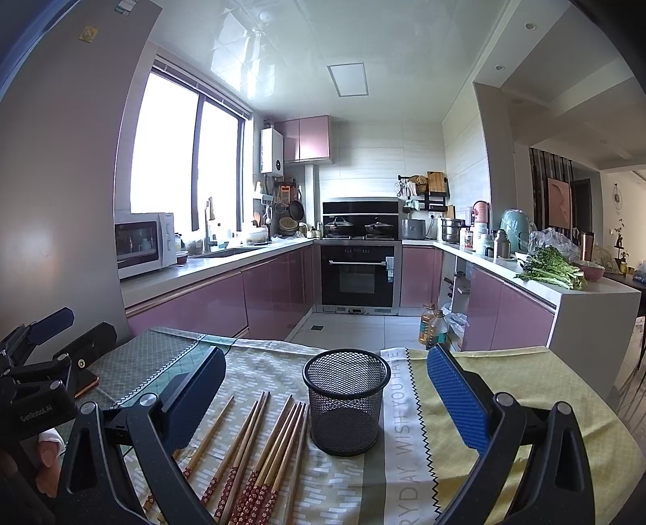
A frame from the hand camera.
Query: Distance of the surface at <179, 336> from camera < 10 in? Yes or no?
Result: No.
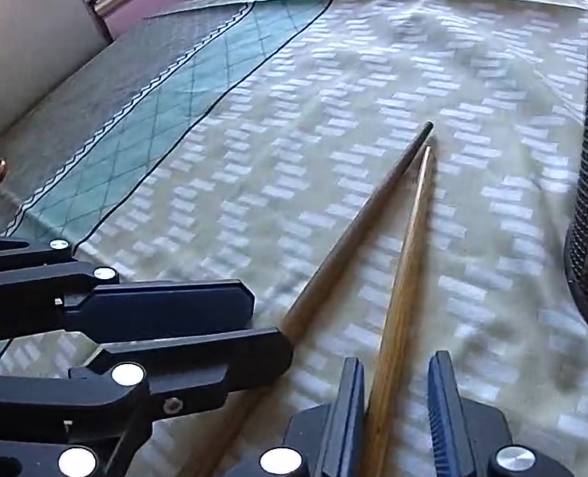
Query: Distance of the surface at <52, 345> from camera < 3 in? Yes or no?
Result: No.
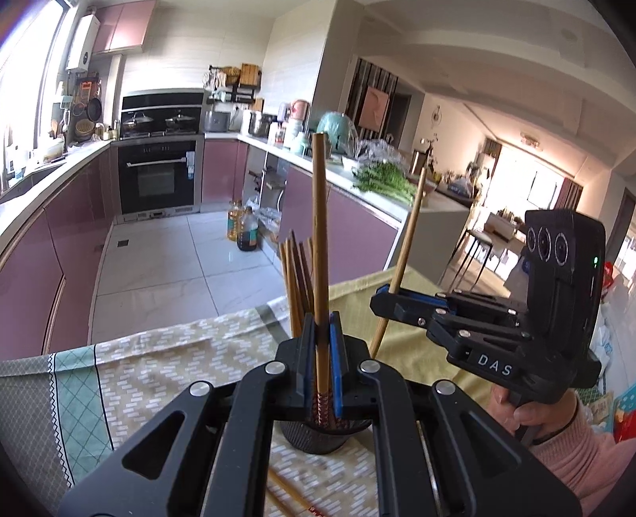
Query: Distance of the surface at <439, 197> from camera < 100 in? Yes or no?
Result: Yes.
